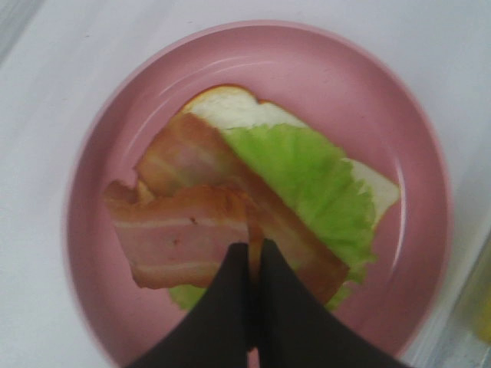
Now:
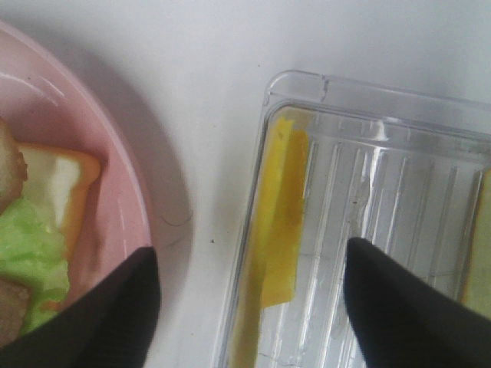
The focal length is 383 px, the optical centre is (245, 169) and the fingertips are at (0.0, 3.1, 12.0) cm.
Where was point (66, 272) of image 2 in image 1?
[366, 264]
